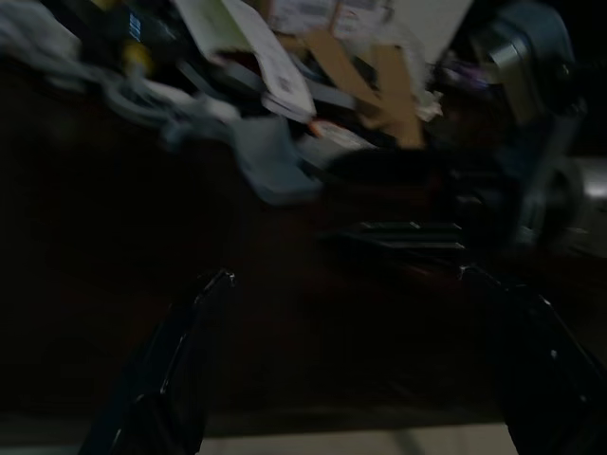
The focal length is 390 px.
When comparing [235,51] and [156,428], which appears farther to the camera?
[235,51]

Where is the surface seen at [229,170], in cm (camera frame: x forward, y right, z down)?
(27.9, -5.9, -3.6)

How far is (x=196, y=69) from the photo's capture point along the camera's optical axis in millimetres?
340

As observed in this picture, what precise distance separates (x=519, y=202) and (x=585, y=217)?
0.136ft

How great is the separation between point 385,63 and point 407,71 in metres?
0.027

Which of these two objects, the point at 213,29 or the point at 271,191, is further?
the point at 213,29

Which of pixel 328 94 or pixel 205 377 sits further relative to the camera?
pixel 328 94

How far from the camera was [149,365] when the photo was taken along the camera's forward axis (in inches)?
2.68

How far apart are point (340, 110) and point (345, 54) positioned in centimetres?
10.4

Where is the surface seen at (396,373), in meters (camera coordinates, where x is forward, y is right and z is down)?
(0.189, 0.042, 0.075)

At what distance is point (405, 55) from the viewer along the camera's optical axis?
463 mm

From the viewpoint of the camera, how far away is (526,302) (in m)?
0.082

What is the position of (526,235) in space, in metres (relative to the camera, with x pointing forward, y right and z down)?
(0.215, 0.119, 0.008)

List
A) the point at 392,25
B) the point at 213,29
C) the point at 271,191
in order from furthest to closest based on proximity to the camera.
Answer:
the point at 392,25 > the point at 213,29 > the point at 271,191

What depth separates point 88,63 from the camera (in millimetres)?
301

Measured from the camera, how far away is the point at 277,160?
301 mm

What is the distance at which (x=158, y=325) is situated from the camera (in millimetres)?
78

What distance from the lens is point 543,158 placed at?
19.5cm

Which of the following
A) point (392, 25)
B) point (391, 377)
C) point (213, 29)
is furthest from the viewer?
point (392, 25)

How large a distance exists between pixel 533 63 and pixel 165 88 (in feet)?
0.888

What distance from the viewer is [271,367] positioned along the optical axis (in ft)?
0.553

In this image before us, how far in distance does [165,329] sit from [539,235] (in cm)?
21.7

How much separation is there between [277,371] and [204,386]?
0.307ft
